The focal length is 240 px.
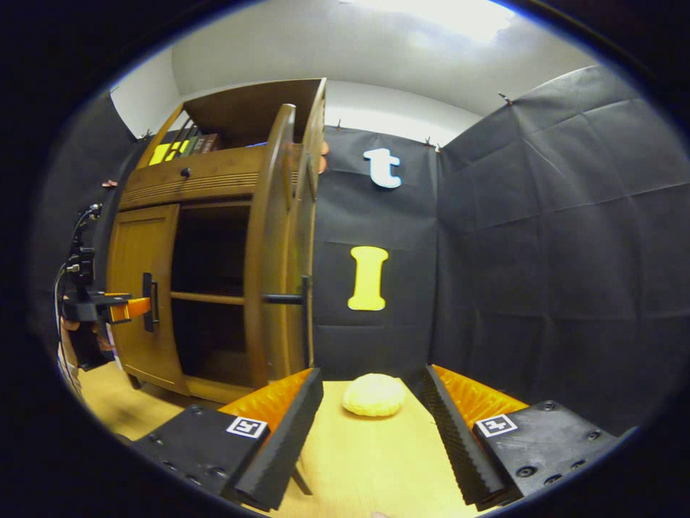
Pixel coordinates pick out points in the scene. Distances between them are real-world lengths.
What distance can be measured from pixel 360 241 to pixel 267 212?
92.4cm

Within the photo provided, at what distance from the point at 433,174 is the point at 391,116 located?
111.6 cm

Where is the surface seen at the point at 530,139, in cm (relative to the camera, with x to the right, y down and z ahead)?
(66.5, -51.9, 53.7)

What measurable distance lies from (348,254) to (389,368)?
0.681m

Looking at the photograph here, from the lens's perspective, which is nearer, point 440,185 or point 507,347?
point 507,347

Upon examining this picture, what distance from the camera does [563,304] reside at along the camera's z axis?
16.71 inches

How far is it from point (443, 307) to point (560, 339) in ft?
2.075

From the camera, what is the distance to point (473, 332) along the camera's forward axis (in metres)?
0.795

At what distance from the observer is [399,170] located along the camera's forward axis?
1172 mm

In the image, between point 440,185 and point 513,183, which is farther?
point 440,185

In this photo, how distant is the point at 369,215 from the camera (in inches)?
43.26

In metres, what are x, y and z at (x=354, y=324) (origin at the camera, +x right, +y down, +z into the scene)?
(0.040, 0.345, 1.025)

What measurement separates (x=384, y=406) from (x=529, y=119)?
1228 mm

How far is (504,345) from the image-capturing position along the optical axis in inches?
24.26

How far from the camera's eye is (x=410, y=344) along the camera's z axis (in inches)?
41.41

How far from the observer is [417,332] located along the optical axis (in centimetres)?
106.3

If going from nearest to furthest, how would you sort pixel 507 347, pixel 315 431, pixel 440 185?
pixel 315 431 < pixel 507 347 < pixel 440 185

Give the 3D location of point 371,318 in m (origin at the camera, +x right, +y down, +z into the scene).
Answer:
(0.119, 0.315, 1.041)

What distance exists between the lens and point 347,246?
1061 mm

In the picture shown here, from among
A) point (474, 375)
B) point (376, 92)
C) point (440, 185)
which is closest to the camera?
point (474, 375)

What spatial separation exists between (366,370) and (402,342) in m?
0.244

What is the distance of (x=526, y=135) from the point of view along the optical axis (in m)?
0.548
